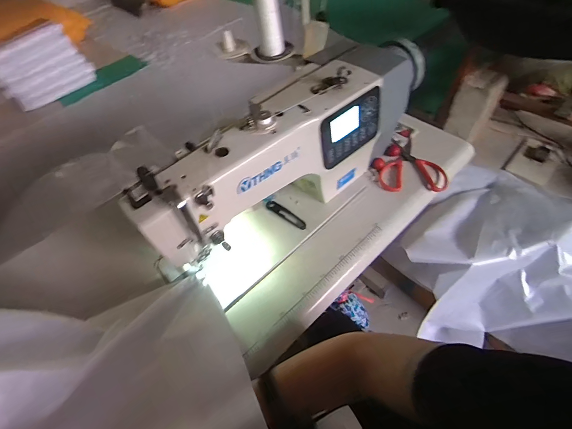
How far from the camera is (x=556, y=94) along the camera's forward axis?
1.620 m

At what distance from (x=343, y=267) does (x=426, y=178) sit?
0.291 metres

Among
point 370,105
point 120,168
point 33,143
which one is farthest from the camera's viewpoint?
point 33,143

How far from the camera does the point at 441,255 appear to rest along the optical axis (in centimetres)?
73.7

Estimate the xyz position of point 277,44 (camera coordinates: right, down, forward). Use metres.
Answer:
(-0.024, -0.479, 0.872)

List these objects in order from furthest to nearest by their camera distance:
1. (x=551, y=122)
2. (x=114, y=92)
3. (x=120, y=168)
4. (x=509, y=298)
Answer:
(x=114, y=92) > (x=551, y=122) > (x=120, y=168) > (x=509, y=298)

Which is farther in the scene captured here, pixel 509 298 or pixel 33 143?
pixel 33 143

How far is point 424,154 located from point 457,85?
1.057 meters

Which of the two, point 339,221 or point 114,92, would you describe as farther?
point 114,92

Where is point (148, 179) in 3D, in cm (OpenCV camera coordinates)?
(-17.7, -4.5, 40.0)

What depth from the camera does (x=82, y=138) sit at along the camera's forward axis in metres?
2.419

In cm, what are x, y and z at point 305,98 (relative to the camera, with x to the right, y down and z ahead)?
(3.2, -19.5, 51.8)

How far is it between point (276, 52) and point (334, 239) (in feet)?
1.968

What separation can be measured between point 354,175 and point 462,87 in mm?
1260

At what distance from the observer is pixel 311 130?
48.8 cm

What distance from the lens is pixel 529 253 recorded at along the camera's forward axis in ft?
2.343

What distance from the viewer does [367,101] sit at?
0.541 meters

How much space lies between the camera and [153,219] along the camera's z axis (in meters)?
0.390

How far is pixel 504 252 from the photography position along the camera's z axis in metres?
0.709

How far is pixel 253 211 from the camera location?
661mm

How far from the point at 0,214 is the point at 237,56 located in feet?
7.095

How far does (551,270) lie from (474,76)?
107.4 cm

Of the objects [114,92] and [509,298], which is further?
[114,92]
